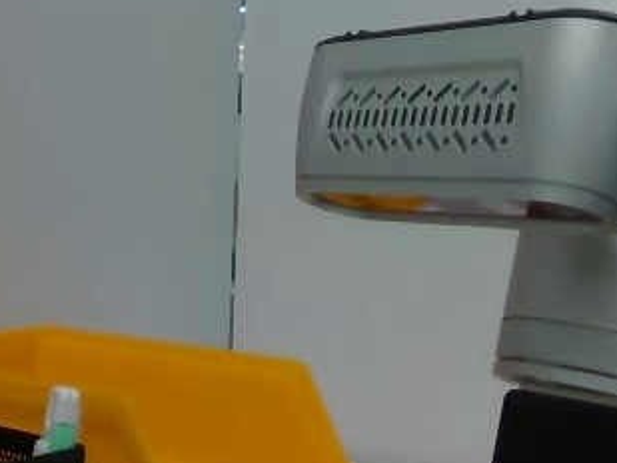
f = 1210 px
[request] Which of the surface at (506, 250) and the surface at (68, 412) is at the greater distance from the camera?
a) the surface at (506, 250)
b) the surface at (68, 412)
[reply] a
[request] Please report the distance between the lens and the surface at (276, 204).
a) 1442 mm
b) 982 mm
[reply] b
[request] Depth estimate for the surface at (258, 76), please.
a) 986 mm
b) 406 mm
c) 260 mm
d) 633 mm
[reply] a
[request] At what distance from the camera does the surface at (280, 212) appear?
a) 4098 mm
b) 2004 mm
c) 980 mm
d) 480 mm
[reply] c
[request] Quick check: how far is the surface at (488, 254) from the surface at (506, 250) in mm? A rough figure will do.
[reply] 14 mm.
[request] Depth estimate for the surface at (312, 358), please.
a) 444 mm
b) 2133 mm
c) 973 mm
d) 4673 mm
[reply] c
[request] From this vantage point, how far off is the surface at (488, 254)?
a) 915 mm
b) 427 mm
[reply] a
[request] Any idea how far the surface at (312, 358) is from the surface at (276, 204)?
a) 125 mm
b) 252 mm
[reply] a
